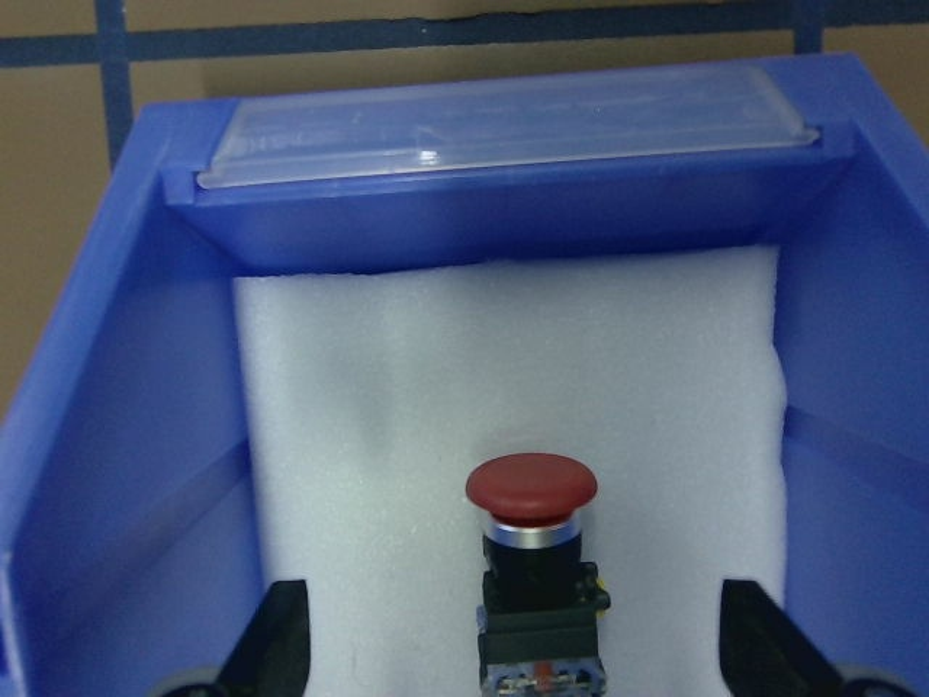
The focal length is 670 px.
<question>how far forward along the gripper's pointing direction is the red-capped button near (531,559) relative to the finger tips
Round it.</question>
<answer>3 cm</answer>
